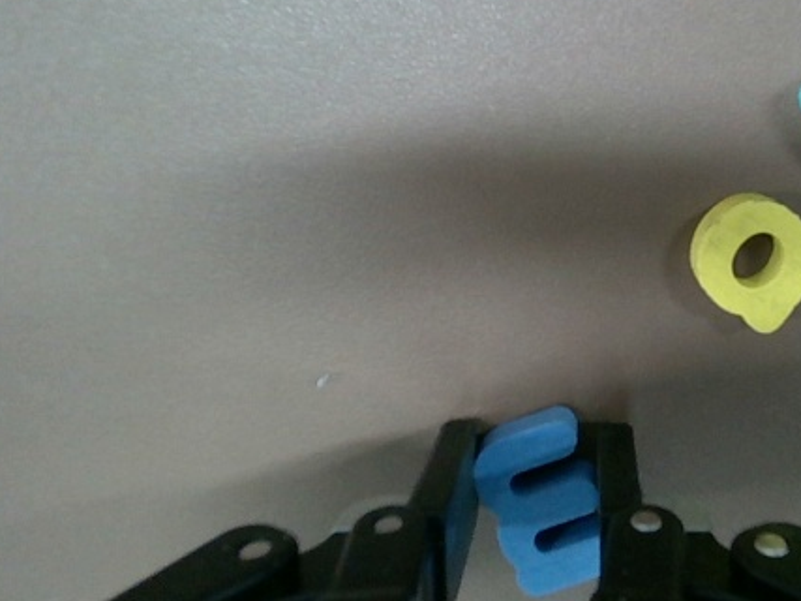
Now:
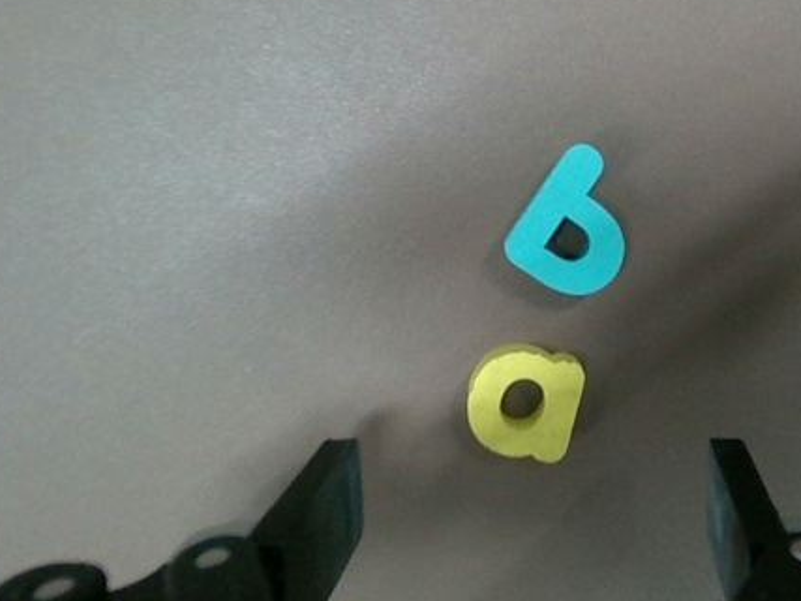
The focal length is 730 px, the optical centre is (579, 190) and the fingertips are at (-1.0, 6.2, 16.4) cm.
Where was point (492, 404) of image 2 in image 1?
[728, 247]
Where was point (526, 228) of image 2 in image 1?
out of view
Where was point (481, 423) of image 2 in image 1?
[708, 261]
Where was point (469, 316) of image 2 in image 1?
[733, 148]
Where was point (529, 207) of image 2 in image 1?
out of view
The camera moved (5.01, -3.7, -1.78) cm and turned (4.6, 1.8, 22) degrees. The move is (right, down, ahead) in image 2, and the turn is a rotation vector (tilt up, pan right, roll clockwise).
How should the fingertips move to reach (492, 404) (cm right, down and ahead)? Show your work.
In image 1: (728, 247)
Lens distortion: small
With the camera's turn undone = (728, 247) rotated by (-4.6, -1.8, -22) degrees = (727, 249)
Disparity in x = 727 - 492 = 235 px
Pixels from centre = 727 - 579 = 148 px
Depth = (focal length * move right - pixels from centre * move ahead) / disparity = (730 * 5.01 - 148 * (-1.78)) / 235 = (3657.3 - (-263.44)) / 235 = 3920.74 / 235 = 16.7 cm
Right of the camera = (x - centre x) * depth / focal length = (492 - 579) * 16.7 / 730 = -2.0 cm
Down from the camera = (y - centre y) * depth / focal length = (404 - 190) * 16.7 / 730 = 4.9 cm
From the fingertips = (right, down, depth) - fingertips = (-2.0, 4.9, 16.7) - (-1.0, 6.2, 16.4) = (-1.0, -1.3, 0.3) cm
Between the fingers? maybe
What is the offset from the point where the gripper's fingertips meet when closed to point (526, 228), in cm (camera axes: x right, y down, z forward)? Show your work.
In image 1: out of view, so can't triangulate
Depth ~ 16.5 cm
Right of the camera = (x - centre x) * depth / focal length = (526 - 579) * 16.5 / 730 = -1.2 cm
Down from the camera = (y - centre y) * depth / focal length = (228 - 190) * 16.5 / 730 = 0.9 cm
From the fingertips = (right, down, depth) - fingertips = (-1.2, 0.9, 16.5) - (-1.0, 6.2, 16.4) = (-0.2, -5.3, 0.1) cm
Between the fingers? no
